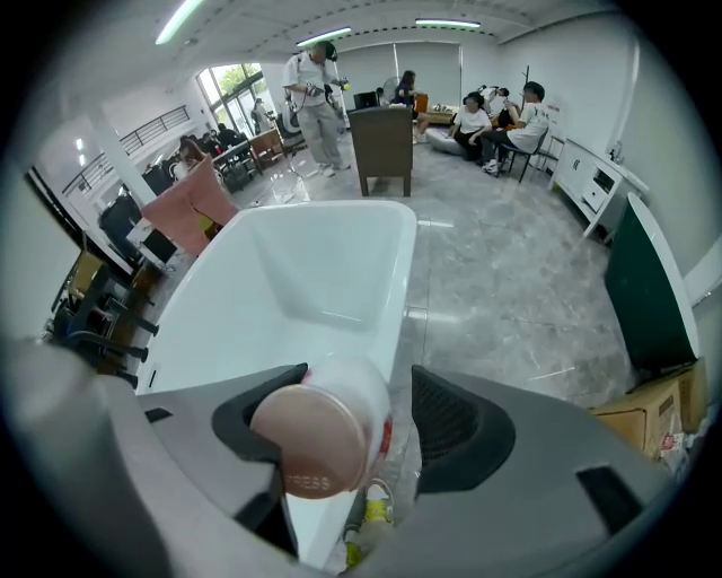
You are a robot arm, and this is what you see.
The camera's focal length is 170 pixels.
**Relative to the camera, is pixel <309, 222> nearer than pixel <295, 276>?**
yes

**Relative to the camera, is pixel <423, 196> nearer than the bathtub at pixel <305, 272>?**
no

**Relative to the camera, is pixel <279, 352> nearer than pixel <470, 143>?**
yes

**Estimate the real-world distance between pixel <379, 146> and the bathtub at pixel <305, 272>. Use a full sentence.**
A string stretched from pixel <379, 146> to the bathtub at pixel <305, 272> would measure 48.8 inches.

